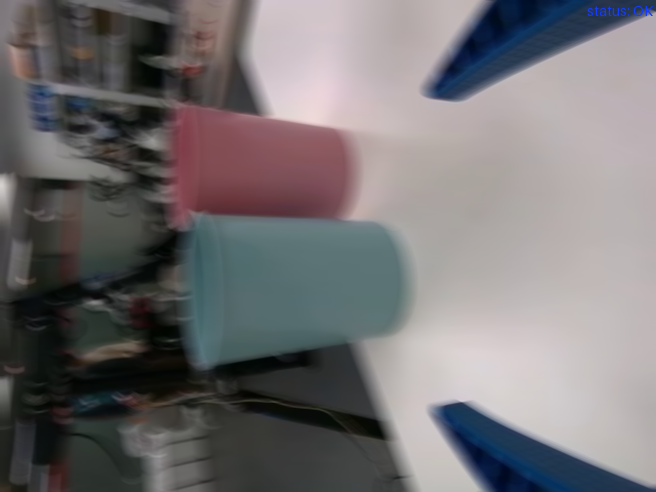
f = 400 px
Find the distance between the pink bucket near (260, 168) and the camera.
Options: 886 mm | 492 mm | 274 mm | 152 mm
492 mm
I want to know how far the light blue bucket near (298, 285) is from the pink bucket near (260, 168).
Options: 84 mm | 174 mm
174 mm
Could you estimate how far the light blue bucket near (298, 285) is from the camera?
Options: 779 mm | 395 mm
395 mm
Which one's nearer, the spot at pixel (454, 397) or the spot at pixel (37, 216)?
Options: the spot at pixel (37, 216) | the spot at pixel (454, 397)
the spot at pixel (454, 397)
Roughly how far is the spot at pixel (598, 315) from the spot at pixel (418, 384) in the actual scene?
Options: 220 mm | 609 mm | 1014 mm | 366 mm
220 mm
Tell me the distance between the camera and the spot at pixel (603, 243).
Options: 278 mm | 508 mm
278 mm
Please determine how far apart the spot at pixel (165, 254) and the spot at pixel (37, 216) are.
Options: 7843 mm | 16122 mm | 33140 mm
7843 mm
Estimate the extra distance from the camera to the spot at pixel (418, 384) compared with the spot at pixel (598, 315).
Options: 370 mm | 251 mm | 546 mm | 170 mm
170 mm
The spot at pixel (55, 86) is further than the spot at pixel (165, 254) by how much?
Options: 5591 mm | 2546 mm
5591 mm
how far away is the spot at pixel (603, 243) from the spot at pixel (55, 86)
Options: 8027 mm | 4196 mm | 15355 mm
8027 mm
